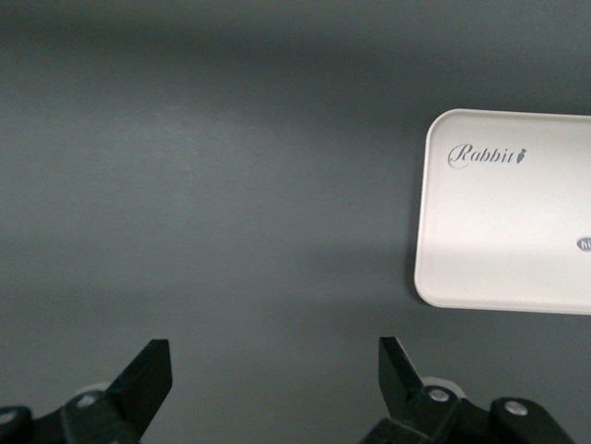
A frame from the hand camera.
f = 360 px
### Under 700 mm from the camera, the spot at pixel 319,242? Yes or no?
Yes.

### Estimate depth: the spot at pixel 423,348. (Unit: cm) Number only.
43.0

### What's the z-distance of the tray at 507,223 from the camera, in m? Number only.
0.412

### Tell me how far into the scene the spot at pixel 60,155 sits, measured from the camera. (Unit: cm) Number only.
40.7

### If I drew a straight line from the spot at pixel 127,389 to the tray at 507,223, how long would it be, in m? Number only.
0.424

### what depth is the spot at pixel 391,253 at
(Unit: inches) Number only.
16.4

